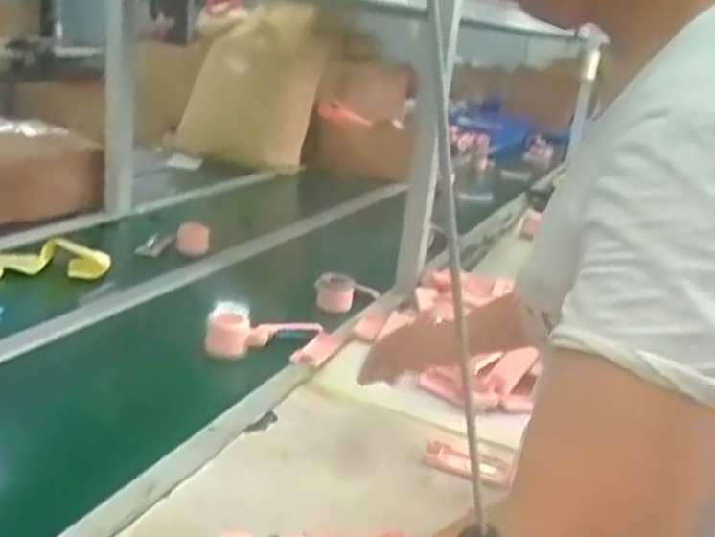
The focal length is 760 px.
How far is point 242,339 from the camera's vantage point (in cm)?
108.5

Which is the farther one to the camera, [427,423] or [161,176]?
[161,176]

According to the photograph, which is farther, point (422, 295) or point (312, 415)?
point (422, 295)

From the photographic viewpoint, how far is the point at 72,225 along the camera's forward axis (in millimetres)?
1696

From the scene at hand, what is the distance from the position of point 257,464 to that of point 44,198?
1090 millimetres

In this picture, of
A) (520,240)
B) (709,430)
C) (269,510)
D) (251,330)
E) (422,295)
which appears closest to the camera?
(709,430)

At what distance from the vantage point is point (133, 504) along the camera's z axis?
72.4 centimetres

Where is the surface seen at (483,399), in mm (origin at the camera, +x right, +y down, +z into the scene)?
(169, 175, 1017)

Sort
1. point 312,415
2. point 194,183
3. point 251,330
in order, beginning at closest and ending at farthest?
point 312,415, point 251,330, point 194,183

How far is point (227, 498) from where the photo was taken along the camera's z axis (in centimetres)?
77.1

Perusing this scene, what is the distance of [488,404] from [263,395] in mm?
298

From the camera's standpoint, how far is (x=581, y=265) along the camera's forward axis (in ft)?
1.406

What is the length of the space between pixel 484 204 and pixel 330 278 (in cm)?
131.3

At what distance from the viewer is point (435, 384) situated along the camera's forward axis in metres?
1.053

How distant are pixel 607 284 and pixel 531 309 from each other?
0.617ft

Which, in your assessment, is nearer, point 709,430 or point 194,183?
point 709,430

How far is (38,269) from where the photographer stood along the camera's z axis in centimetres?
127.4

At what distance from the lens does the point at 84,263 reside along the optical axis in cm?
132.3

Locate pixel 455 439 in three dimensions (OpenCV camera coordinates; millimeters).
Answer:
(120, 210, 931)

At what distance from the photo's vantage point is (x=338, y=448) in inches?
34.15

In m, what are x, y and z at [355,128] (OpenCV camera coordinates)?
(-0.008, -0.461, 2.512)

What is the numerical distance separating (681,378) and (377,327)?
857 mm

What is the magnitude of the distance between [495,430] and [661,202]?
61.8cm
